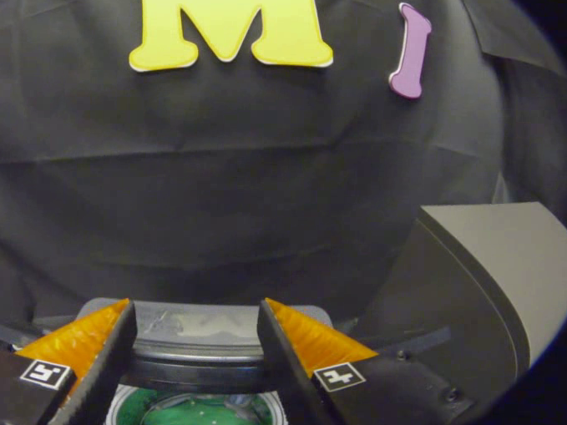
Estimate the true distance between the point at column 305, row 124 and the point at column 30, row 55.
About 0.571 m
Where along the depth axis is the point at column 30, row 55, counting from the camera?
About 0.236 m
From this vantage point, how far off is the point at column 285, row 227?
About 0.621 m
